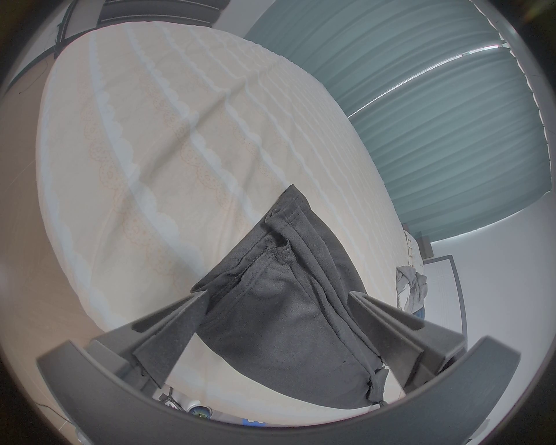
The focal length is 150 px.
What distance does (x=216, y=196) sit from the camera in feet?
0.44

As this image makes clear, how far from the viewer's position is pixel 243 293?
119 mm

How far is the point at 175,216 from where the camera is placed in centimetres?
10.7

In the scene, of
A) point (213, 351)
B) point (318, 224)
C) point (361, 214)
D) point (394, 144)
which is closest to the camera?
point (213, 351)

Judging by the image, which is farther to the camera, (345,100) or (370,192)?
(345,100)

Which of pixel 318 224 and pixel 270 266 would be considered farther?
pixel 318 224

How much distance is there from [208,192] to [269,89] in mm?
311

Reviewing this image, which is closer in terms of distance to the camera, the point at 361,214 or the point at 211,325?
the point at 211,325

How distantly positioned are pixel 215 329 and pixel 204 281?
0.127 ft

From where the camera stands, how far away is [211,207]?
12.9 centimetres

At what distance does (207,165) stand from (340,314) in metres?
0.25

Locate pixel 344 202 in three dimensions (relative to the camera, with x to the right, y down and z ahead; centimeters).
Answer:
(15.2, -4.7, 32.5)

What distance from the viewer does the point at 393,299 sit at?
0.46 metres

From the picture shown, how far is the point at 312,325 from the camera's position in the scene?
0.15m

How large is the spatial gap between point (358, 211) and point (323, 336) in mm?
319

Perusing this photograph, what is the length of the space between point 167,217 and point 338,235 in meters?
0.26

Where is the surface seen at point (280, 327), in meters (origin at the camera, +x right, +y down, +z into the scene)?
(0.003, 0.102, 0.127)

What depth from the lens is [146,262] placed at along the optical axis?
8.4 cm

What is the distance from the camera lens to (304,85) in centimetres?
48.8

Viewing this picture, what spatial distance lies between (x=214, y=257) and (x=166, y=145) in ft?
0.37

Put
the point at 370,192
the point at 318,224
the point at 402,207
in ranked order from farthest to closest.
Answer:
the point at 402,207, the point at 370,192, the point at 318,224

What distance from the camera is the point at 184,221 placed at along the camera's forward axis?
110 millimetres

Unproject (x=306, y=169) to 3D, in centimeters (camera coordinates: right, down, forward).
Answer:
(5.0, -9.3, 25.4)
